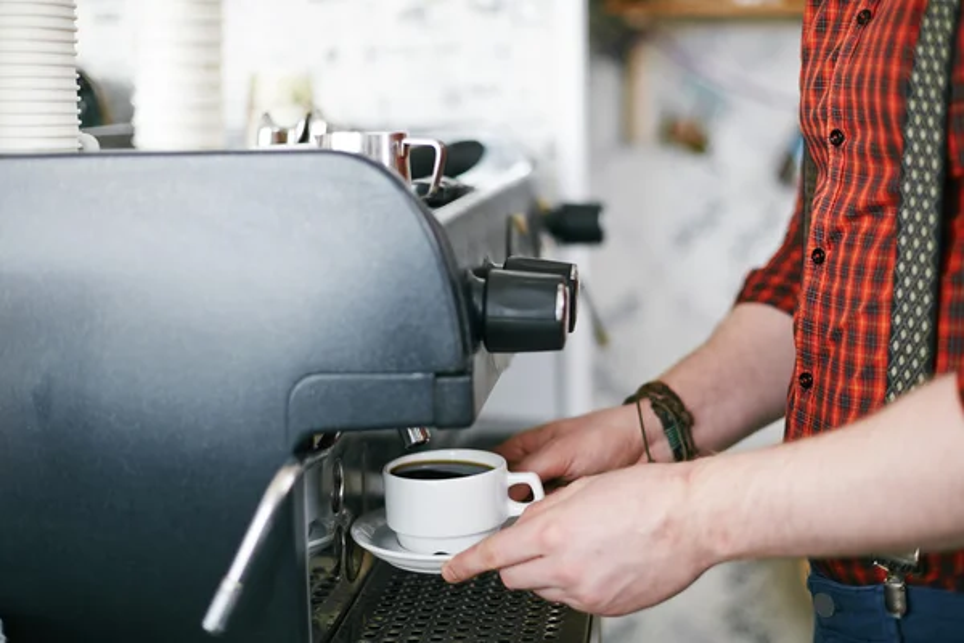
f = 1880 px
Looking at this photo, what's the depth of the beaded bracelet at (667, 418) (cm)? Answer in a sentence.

The camera is 144.7 cm from the beaded bracelet at (667, 418).

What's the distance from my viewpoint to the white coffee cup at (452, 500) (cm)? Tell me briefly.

Looks like 117.0 cm.

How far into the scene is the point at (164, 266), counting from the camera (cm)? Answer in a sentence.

The point at (164, 266) sits about 103.9 cm away.

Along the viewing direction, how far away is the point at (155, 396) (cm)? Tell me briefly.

Roughly 104.6 cm.

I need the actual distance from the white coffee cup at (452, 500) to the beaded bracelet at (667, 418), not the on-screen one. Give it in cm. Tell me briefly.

Close to 32.2 cm.

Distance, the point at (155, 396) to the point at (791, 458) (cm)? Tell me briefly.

~36.1 cm

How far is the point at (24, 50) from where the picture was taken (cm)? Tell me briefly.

112.4 cm, roughly.

